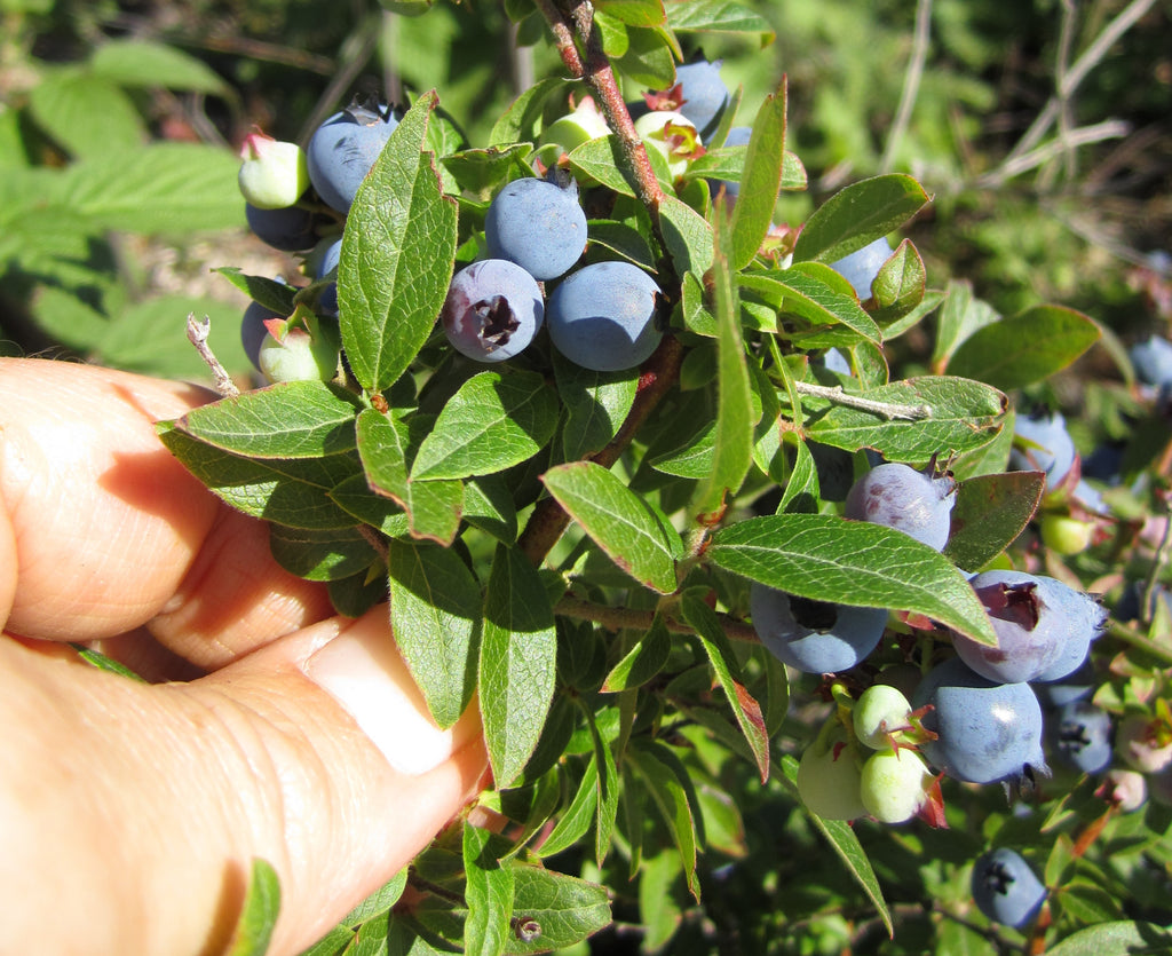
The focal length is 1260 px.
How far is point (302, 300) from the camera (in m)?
0.117
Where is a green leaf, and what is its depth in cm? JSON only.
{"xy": [728, 395], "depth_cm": 9.4}
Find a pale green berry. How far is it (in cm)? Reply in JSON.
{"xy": [830, 777], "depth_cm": 11.5}
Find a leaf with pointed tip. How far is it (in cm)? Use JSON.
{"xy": [396, 254], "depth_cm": 11.1}
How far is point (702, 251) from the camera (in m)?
0.111
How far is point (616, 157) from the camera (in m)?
0.115
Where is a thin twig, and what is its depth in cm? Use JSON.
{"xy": [865, 402], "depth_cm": 11.8}
